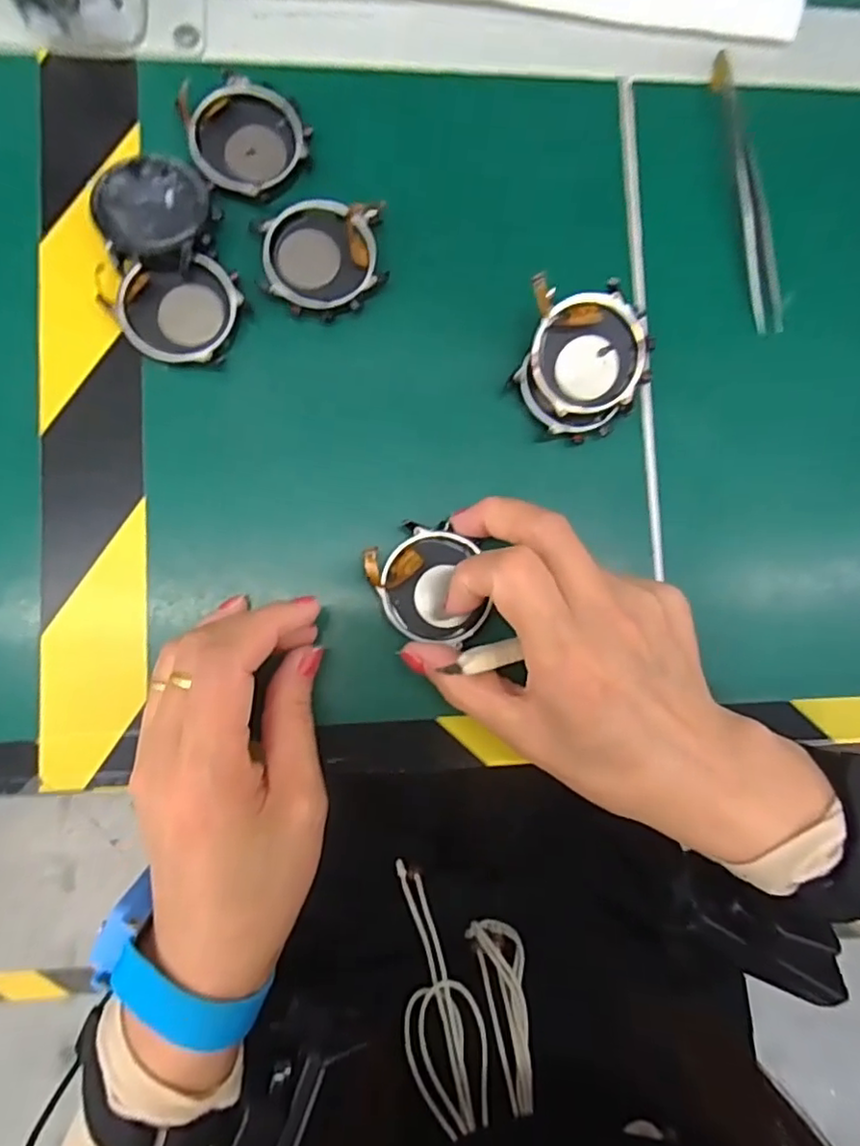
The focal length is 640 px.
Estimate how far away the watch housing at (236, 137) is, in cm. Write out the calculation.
Edges: (186, 136), (311, 136)
Physical size ≈ 5.1 cm
Size in the image = 311 - 186 = 125 px
Depth = focal length × physical size / size in the image = 640 × 5.1 / 125 = 26.1 cm
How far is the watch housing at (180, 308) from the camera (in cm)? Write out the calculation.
Edges: (100, 301), (244, 301)
Physical size ≈ 5.7 cm
Size in the image = 244 - 100 = 144 px
Depth = focal length × physical size / size in the image = 640 × 5.7 / 144 = 25.3 cm
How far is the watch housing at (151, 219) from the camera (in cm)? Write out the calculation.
Edges: (90, 210), (213, 210)
Physical size ≈ 4.9 cm
Size in the image = 213 - 90 = 123 px
Depth = focal length × physical size / size in the image = 640 × 4.9 / 123 = 25.5 cm
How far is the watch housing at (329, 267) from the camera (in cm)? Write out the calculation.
Edges: (260, 260), (378, 260)
Physical size ≈ 4.8 cm
Size in the image = 378 - 260 = 118 px
Depth = focal length × physical size / size in the image = 640 × 4.8 / 118 = 26.0 cm
